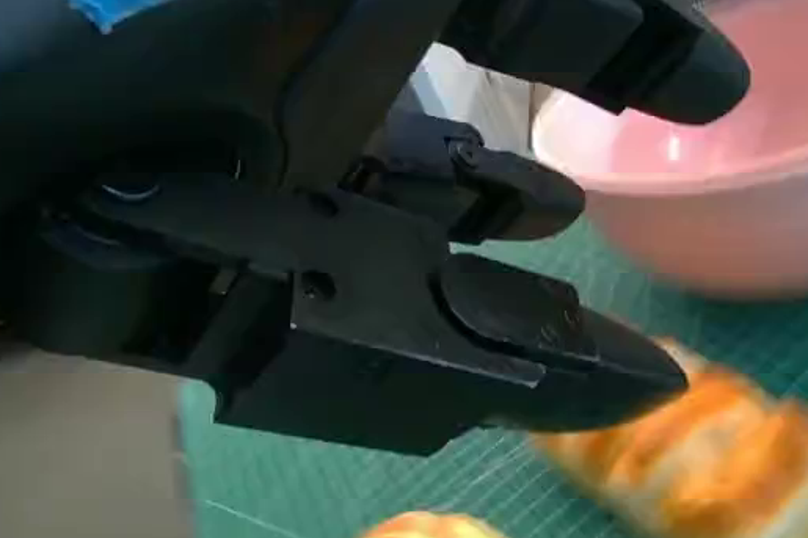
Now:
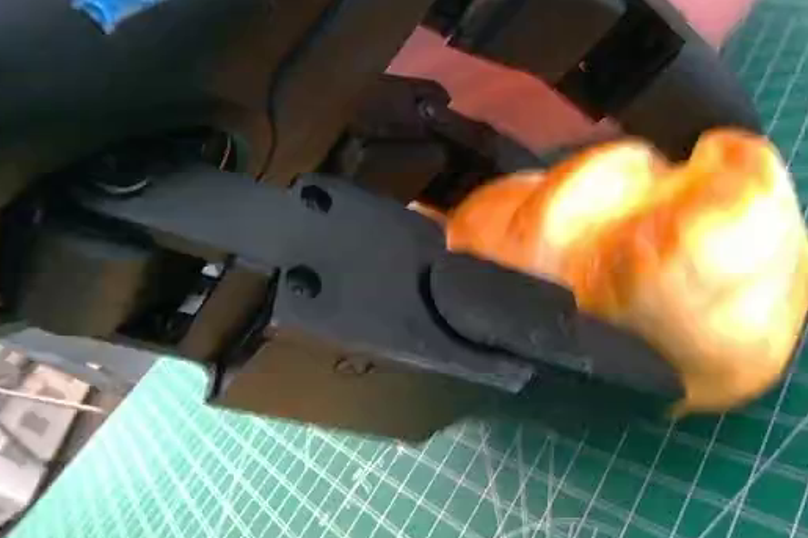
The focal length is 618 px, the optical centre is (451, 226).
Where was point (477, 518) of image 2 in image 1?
[584, 528]
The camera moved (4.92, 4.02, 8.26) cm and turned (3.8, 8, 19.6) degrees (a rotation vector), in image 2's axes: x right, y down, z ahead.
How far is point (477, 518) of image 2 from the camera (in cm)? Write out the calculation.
Match in image 1: (584, 528)
Lens distortion: small
Corrected for the turn = (584, 528) rotated by (-3.8, -8, -19.6) degrees = (600, 521)
Parallax in x = 600 - 477 = 123 px
Pixels from centre = 600 - 451 = 149 px
Depth = (focal length * move right - pixels from centre * move ahead) / parallax = (618 * 4.92 - 149 * 8.26) / 123 = (3040.56 - 1230.74) / 123 = 1809.82 / 123 = 14.7 cm
